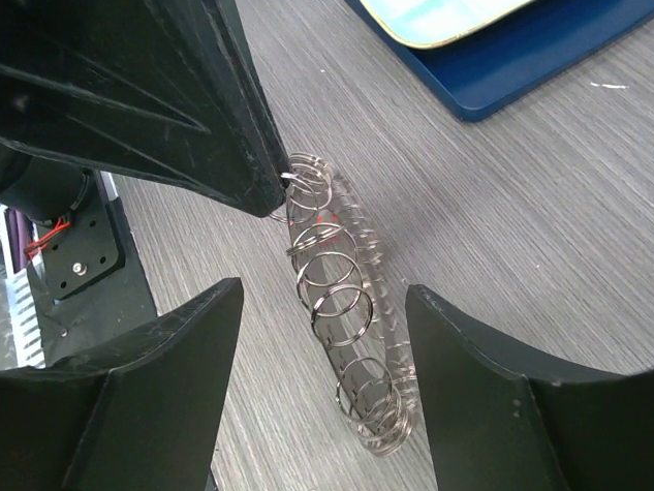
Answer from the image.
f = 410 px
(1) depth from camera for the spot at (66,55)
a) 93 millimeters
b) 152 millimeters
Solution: a
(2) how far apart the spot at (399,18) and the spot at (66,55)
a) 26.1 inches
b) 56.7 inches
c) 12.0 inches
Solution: c
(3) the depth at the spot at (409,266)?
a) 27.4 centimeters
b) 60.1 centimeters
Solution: a
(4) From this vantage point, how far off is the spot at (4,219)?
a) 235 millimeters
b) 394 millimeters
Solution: b
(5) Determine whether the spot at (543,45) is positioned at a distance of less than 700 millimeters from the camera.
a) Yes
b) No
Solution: a
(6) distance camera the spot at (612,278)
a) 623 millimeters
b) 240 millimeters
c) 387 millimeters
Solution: b
